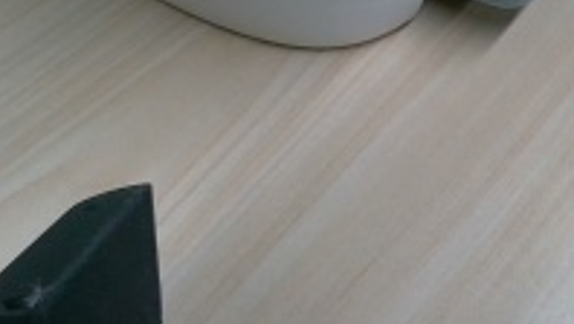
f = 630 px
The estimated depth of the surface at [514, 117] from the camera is 20.6 centimetres.
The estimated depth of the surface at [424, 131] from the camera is 20.4 centimetres.
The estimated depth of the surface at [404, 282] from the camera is 17.6 centimetres.
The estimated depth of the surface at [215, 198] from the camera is 19.4 centimetres.
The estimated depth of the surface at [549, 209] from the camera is 18.7 centimetres.
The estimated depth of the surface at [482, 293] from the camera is 17.3 centimetres.
